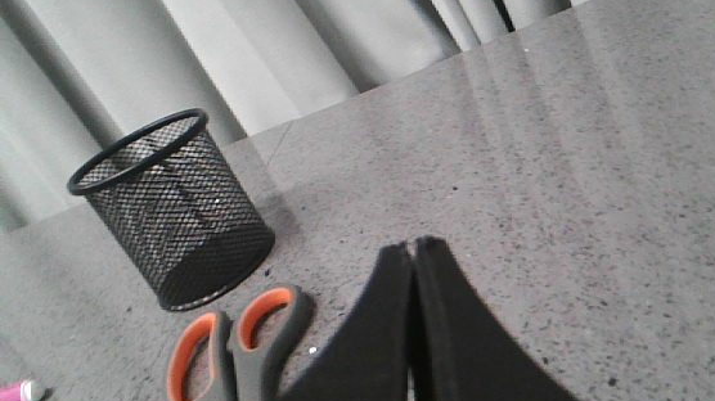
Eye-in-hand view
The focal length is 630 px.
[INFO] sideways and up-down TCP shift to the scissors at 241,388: 7.7 cm left, 14.0 cm down
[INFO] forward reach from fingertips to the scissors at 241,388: 12.4 cm
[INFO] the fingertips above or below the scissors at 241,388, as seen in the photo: above
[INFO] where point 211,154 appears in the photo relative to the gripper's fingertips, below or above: above
